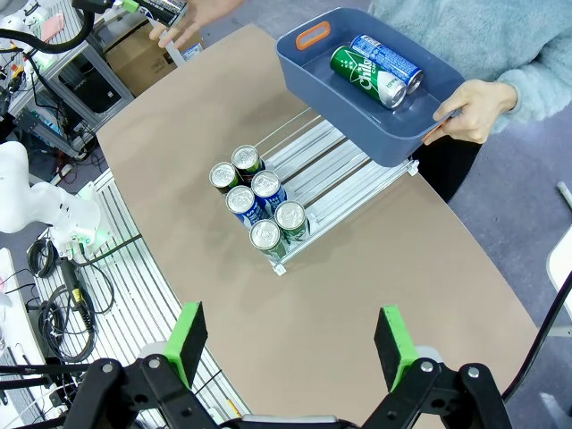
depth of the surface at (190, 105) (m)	0.81
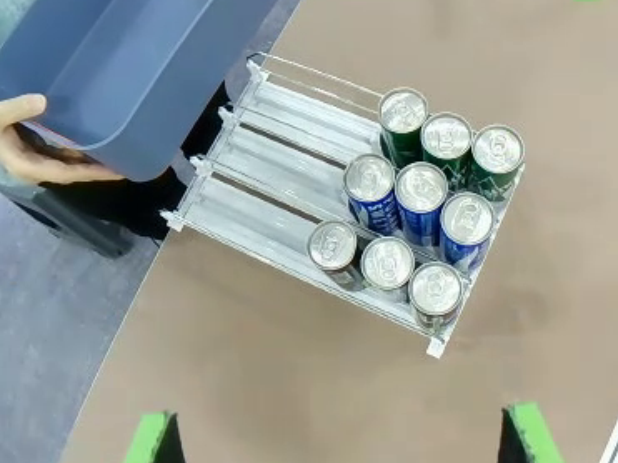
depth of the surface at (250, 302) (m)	0.72
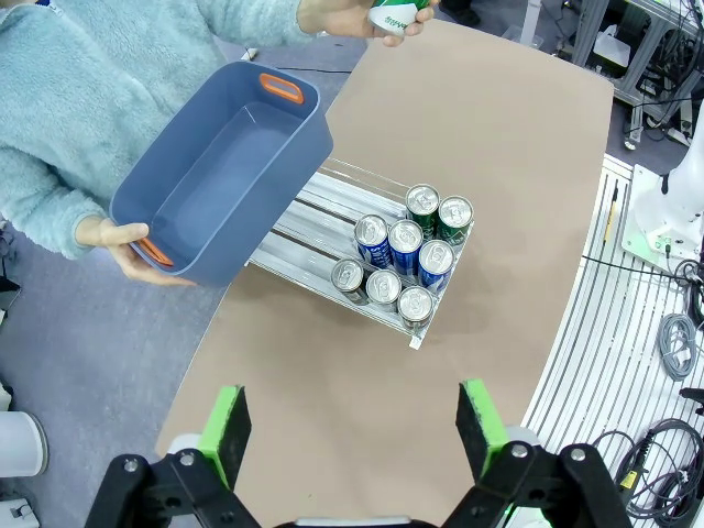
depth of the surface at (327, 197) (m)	0.76
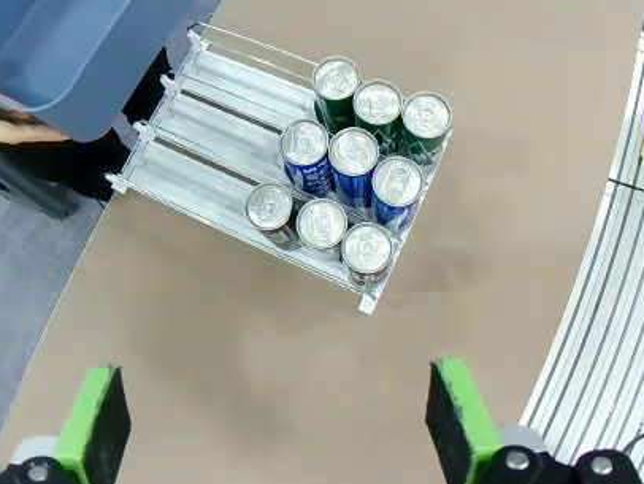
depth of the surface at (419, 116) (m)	0.57
